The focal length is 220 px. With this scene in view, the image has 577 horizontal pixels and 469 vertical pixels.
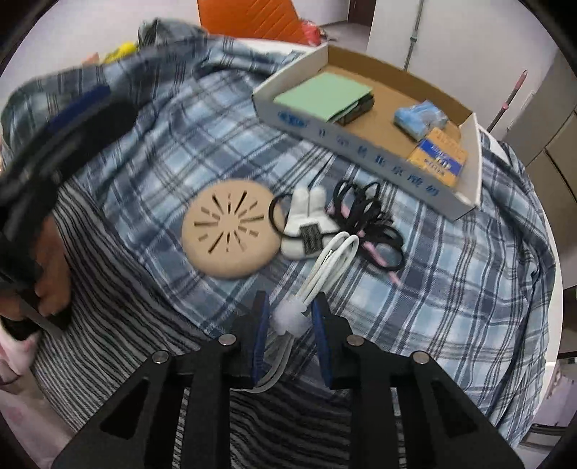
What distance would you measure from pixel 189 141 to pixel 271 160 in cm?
10.1

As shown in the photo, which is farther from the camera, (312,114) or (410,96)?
(410,96)

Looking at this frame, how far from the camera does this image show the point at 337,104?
0.190m

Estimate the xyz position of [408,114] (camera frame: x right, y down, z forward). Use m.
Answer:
(0.140, -0.147, 0.198)

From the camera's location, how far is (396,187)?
193 millimetres

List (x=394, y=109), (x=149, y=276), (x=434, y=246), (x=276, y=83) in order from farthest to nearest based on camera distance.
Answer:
1. (x=394, y=109)
2. (x=276, y=83)
3. (x=434, y=246)
4. (x=149, y=276)

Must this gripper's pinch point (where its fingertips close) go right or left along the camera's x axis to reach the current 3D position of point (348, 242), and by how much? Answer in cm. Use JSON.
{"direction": "right", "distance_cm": 3.6}

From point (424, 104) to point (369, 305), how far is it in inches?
9.85

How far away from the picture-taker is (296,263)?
0.168 m

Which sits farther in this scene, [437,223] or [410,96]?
[410,96]

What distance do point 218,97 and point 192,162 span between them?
0.118m

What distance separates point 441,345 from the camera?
0.141 meters

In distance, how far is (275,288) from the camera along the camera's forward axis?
0.532 feet

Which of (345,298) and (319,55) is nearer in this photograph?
(345,298)

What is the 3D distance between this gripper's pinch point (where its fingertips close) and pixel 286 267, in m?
0.042

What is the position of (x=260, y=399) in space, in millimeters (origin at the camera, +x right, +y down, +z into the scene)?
(-18, 105, 119)

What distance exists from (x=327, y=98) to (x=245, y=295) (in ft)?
0.676

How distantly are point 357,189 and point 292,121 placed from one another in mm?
94

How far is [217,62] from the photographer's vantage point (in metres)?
0.222

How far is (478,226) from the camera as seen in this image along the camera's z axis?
17.6 centimetres

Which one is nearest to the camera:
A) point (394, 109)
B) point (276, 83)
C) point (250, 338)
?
point (250, 338)

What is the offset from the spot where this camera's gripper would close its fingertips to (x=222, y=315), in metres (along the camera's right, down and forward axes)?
(-0.049, 0.018, 0.023)

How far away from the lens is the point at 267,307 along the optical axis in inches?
4.16

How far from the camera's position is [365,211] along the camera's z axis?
16.6 centimetres

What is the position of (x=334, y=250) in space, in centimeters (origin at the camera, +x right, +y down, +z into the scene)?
(2.9, 0.6, 13.5)

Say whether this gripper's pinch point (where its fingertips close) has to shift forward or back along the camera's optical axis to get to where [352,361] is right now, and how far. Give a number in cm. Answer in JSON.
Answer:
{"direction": "back", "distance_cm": 6.1}

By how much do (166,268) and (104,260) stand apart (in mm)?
56
